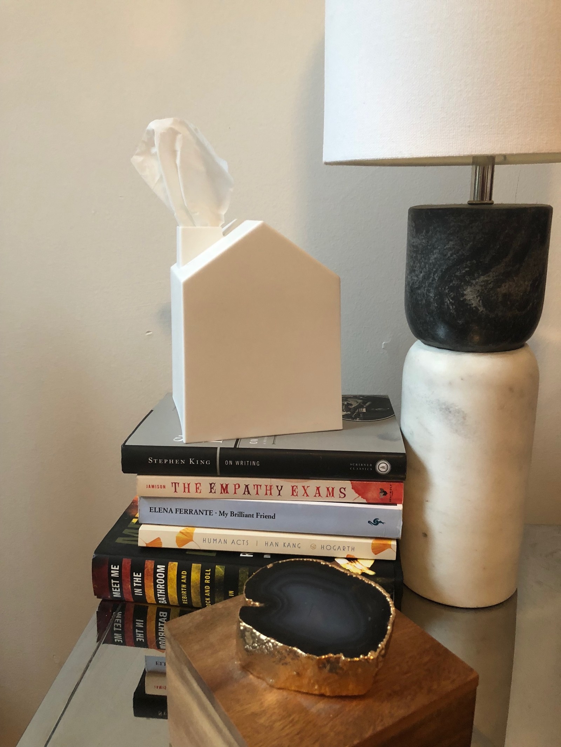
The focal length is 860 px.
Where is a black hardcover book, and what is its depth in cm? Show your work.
Location: (183, 574)
Endpoints: (91, 572), (399, 576)
Size in the image = √((399 - 91)² + (576 - 572)²) = 308 px
True size ≈ 24.2 cm
Depth = focal length · true size / size in the image = 860 · 24.2 / 308 = 67.6 cm
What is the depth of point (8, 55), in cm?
80.2
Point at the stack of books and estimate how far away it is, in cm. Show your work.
Location: (254, 506)
Endpoints: (96, 549), (404, 473)
Size in the image = √((404 - 96)² + (549 - 473)²) = 317 px
True size ≈ 24.9 cm
Depth = focal length · true size / size in the image = 860 · 24.9 / 317 = 67.6 cm
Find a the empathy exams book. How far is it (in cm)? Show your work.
Location: (268, 490)
Endpoints: (136, 485), (401, 492)
Size in the image = √((401 - 136)² + (492 - 485)²) = 265 px
True size ≈ 20.7 cm
Depth = focal length · true size / size in the image = 860 · 20.7 / 265 = 67.2 cm
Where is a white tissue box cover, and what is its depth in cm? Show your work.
Location: (255, 338)
Endpoints: (250, 220), (256, 435)
Size in the image = √((256 - 250)² + (435 - 220)²) = 215 px
True size ≈ 17.0 cm
Depth = focal length · true size / size in the image = 860 · 17.0 / 215 = 68.0 cm
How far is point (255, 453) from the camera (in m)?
0.672
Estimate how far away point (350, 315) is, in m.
0.849
